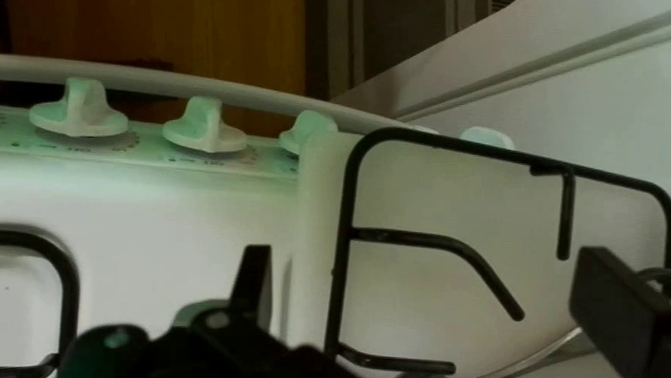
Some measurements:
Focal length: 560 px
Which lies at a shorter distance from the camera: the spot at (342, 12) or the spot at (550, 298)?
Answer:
The spot at (550, 298).
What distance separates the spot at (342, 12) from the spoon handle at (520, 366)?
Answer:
Roughly 107.2 centimetres.
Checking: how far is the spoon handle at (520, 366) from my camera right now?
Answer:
Roughly 32.2 centimetres.
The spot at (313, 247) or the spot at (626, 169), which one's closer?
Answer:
The spot at (313, 247).
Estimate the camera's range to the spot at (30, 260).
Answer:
Roughly 25.3 centimetres.
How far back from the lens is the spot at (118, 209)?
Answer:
Roughly 25.8 centimetres.
